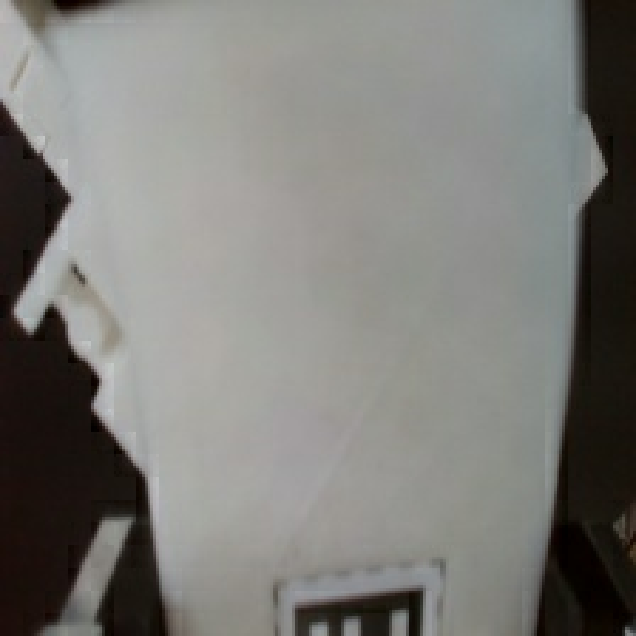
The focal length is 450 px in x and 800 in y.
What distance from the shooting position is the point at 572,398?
266 mm

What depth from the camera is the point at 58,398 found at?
0.760 feet

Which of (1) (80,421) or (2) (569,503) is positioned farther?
(2) (569,503)

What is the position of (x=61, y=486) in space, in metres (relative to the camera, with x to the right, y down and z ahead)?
(-0.142, 0.053, 0.244)

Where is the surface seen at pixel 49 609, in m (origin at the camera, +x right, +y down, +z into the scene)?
(-0.159, 0.097, 0.262)

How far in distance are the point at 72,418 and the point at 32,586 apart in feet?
0.232

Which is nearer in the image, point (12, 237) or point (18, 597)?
point (12, 237)

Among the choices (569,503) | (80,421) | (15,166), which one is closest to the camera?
(15,166)

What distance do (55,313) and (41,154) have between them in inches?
1.86

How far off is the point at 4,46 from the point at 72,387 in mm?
97

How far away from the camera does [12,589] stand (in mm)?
256

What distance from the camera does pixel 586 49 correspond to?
218 millimetres

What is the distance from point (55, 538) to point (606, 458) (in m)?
0.327

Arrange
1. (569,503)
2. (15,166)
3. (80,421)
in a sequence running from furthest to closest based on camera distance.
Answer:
(569,503)
(80,421)
(15,166)

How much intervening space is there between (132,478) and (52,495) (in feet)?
0.139

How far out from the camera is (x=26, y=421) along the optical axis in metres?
0.233

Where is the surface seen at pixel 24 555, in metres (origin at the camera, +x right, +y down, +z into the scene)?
(-0.167, 0.076, 0.251)

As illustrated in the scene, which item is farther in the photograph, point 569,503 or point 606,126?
point 569,503

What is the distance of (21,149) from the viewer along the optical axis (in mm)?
197

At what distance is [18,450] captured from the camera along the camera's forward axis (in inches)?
9.29

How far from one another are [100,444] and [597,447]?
28.9 cm

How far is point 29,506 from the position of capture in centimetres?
24.5

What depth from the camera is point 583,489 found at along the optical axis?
283 millimetres
